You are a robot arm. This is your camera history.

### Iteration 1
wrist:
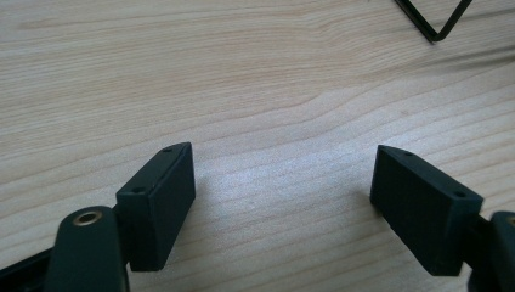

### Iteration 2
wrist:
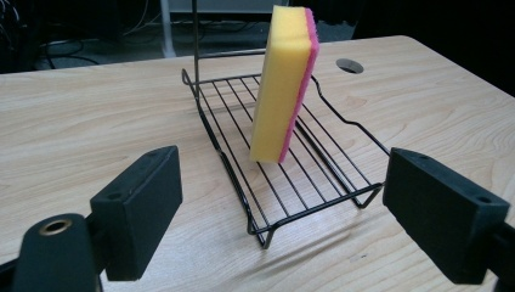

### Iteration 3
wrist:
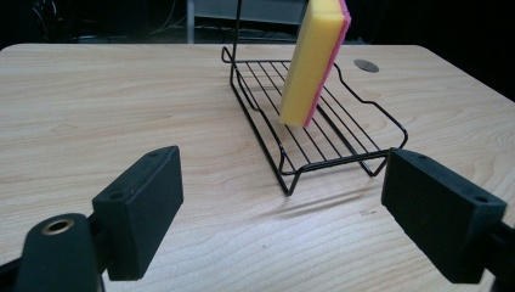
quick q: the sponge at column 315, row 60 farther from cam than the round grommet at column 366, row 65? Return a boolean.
False
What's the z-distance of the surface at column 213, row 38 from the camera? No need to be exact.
184 cm.
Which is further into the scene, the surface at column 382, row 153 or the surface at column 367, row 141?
The surface at column 367, row 141.
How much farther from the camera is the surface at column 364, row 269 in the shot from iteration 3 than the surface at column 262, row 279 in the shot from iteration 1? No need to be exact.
12 cm.
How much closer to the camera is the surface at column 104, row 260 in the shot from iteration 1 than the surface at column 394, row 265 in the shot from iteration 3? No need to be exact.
17 cm.
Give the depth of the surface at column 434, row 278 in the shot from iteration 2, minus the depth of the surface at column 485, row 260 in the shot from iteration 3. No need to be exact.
16 cm.
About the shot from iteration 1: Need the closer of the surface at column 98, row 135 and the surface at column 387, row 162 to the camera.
The surface at column 387, row 162.
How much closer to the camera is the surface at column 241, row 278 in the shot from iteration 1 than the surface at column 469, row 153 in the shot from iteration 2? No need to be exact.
25 cm.
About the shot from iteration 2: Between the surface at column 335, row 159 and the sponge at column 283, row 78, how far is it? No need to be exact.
16 cm.
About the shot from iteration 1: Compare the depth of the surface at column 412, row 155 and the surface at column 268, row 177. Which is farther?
The surface at column 268, row 177.
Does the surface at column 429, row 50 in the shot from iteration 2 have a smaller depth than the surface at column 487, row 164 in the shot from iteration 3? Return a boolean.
False
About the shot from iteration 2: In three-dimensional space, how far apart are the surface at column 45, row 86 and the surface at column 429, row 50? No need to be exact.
68 cm.
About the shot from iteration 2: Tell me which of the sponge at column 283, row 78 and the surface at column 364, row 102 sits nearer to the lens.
The sponge at column 283, row 78.
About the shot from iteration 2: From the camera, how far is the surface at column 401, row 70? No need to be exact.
47 cm.
